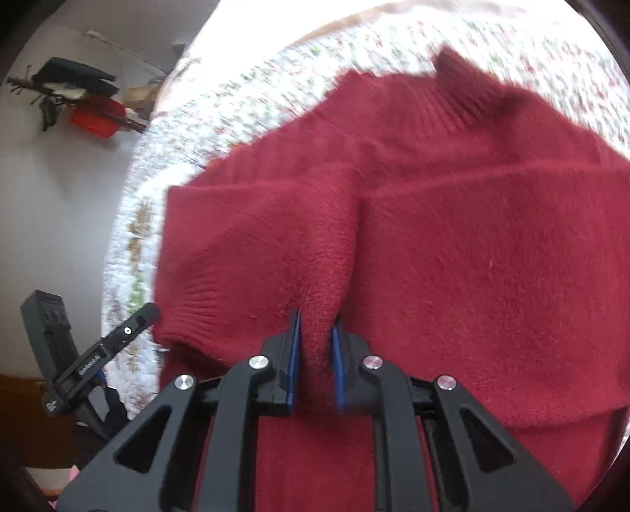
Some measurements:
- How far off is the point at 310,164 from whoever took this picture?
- 17.4 centimeters
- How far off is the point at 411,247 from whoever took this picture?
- 12.8 centimeters
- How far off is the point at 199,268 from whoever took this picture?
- 18.9 centimeters
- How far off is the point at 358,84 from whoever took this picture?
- 16.8 centimeters
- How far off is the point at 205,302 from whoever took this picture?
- 17.8 centimeters
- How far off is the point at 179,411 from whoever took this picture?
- 5.1 centimeters
